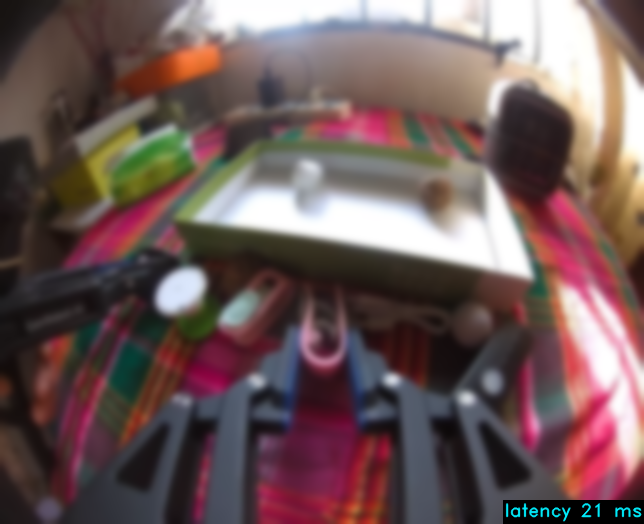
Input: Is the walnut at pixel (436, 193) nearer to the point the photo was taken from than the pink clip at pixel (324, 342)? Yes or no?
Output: No
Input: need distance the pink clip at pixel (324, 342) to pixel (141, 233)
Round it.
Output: 0.23 m
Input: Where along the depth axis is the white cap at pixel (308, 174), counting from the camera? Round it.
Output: 0.21 m
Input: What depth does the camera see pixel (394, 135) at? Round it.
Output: 0.33 m
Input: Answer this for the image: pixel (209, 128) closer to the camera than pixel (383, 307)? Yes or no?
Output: No
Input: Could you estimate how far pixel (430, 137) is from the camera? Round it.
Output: 0.33 m
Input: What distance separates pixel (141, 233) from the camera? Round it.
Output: 0.21 m
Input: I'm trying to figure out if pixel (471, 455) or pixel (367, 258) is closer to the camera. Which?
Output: Pixel (471, 455)
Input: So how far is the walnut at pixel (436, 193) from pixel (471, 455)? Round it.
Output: 0.18 m
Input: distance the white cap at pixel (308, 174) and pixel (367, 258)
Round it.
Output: 0.12 m
